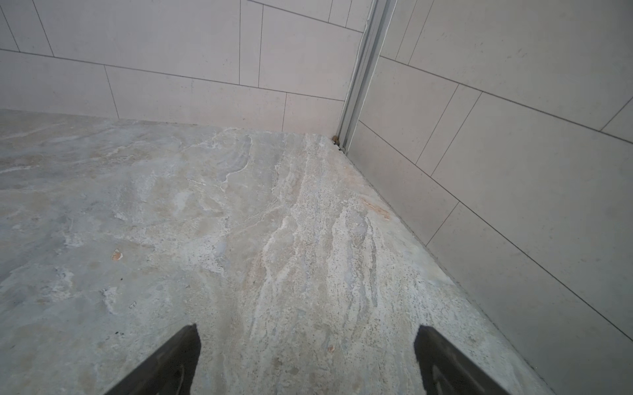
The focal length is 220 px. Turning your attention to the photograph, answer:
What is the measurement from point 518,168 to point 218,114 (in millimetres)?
490

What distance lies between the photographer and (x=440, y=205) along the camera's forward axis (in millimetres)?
350

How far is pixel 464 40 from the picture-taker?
307 millimetres

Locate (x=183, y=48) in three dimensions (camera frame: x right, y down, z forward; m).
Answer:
(-0.208, -0.264, 0.381)

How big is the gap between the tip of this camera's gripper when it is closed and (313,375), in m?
0.092

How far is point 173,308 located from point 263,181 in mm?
200

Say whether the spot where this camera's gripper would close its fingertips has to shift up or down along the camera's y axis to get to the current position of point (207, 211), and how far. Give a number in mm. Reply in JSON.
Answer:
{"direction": "up", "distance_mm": 52}

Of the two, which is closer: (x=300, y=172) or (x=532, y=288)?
(x=532, y=288)

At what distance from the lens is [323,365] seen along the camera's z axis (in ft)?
0.554

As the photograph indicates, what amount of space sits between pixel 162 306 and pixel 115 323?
29 millimetres

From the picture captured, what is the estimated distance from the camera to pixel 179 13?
0.357 metres

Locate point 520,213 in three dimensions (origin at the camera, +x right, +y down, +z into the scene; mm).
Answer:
(252, 1, 259)

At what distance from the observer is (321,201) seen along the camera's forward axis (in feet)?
1.076

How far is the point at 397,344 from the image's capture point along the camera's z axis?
0.633 feet

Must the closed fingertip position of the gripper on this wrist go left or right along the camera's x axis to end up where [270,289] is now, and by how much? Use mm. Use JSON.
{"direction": "left", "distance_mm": 31}

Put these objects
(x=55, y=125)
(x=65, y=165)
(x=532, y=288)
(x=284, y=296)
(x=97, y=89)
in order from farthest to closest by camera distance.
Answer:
(x=97, y=89)
(x=55, y=125)
(x=65, y=165)
(x=532, y=288)
(x=284, y=296)

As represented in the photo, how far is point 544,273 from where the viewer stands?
0.241m

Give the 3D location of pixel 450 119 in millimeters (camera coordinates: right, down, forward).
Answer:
(216, -130, 329)

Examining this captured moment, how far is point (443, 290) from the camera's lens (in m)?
0.249

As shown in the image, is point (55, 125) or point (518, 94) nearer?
point (518, 94)

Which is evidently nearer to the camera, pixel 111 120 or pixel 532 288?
pixel 532 288

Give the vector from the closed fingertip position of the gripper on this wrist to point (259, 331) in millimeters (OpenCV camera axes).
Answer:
(-35, 38, 83)

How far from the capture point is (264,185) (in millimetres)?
328

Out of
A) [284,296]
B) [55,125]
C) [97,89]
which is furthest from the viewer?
[97,89]

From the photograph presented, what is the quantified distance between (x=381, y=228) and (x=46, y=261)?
34.5cm

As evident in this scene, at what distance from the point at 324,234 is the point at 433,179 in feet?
0.710

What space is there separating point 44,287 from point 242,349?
15.9cm
